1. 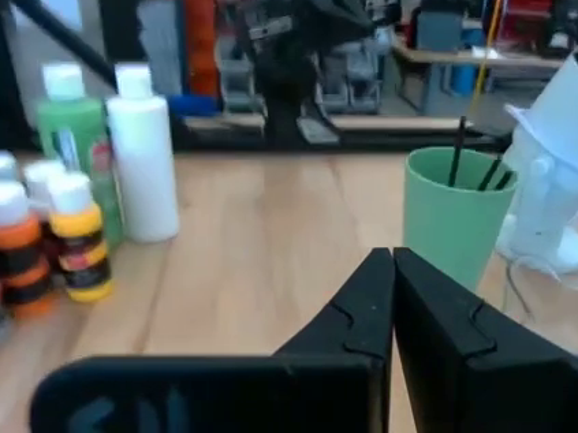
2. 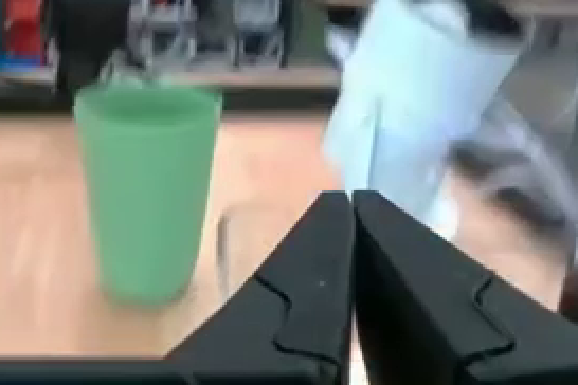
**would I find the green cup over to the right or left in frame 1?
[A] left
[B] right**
[B] right

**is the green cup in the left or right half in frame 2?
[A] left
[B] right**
[A] left

